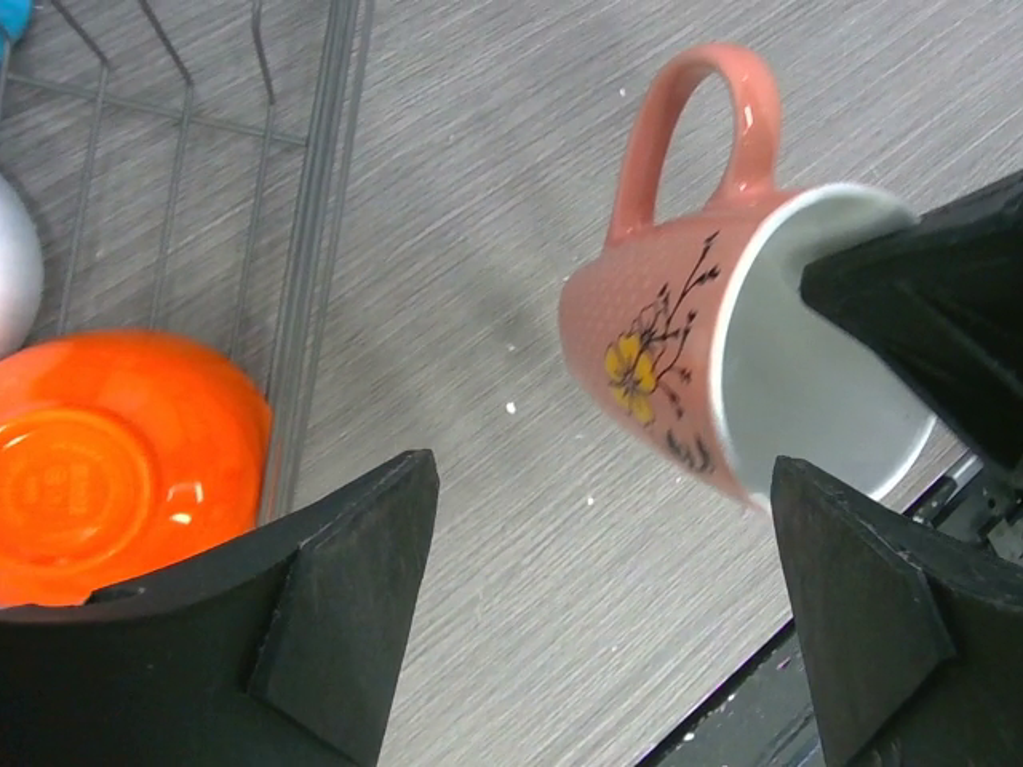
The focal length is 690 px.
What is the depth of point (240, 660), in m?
0.072
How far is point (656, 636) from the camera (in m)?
0.362
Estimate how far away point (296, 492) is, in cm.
30.7
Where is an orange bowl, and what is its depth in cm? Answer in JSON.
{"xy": [103, 438], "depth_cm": 21.5}
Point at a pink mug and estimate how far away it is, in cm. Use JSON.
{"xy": [715, 366], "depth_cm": 14.3}
